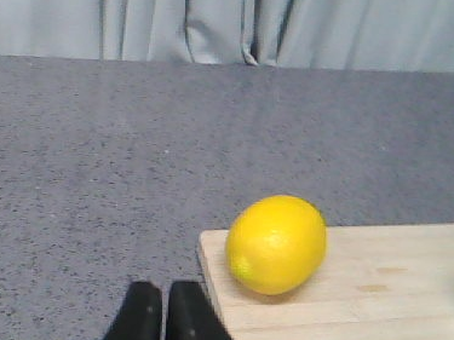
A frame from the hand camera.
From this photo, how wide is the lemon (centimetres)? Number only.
7.9

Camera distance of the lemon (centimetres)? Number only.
40.8

